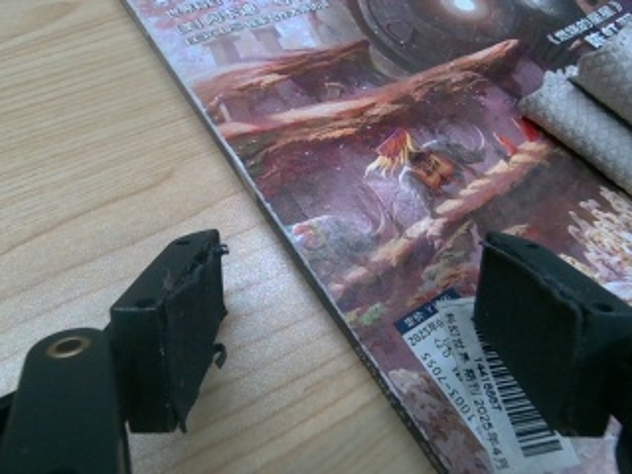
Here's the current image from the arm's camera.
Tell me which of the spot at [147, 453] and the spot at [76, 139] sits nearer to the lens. The spot at [147, 453] is the nearer one.
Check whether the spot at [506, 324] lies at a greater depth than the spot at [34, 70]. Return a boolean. False
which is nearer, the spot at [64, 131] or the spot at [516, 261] The closer one is the spot at [516, 261].
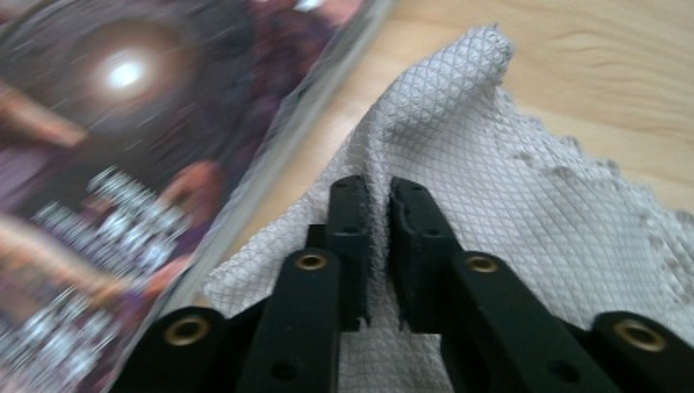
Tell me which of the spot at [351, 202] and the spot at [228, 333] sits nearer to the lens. The spot at [228, 333] is the nearer one.
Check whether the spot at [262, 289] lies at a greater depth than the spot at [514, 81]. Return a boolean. False
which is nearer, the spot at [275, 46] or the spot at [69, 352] The closer one is the spot at [69, 352].
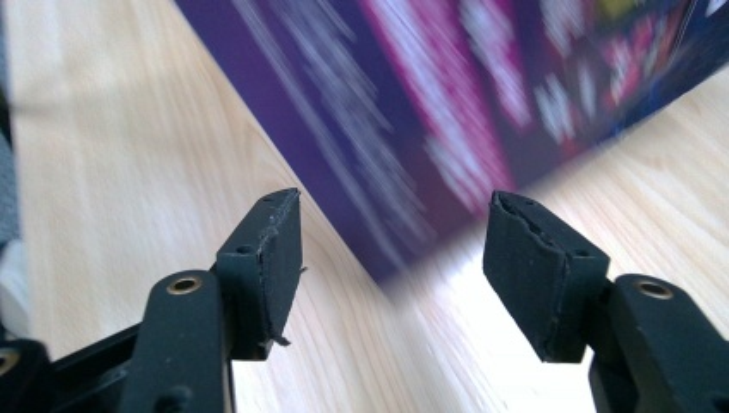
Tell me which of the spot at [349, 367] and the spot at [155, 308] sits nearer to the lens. The spot at [155, 308] is the nearer one.
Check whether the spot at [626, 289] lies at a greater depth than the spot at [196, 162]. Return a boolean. False
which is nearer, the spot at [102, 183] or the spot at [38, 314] The closer one is the spot at [38, 314].
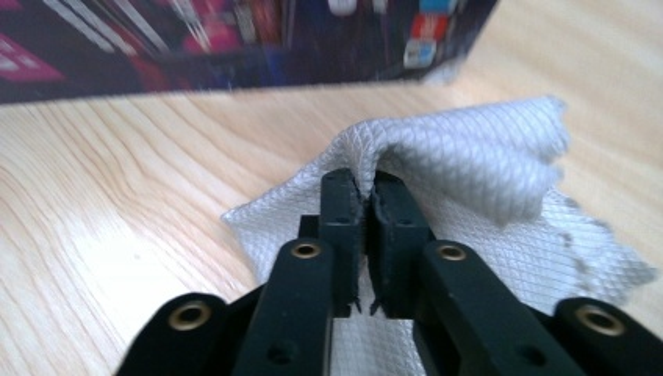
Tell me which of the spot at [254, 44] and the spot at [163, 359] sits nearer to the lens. The spot at [163, 359] is the nearer one.
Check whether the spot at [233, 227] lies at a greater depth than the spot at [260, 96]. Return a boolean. False
